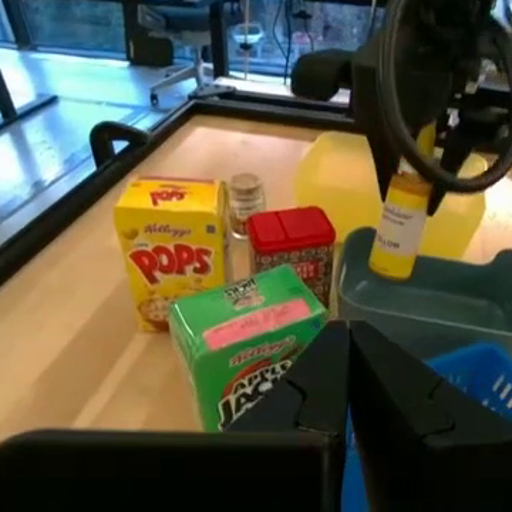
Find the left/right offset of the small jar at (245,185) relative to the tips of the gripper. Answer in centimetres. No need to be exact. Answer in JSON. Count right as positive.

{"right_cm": -7}

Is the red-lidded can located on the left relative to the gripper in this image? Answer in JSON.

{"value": true}

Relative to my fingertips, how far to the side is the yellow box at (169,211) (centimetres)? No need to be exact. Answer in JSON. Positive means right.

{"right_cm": -10}

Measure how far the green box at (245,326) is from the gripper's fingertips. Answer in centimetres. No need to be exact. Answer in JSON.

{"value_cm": 12}

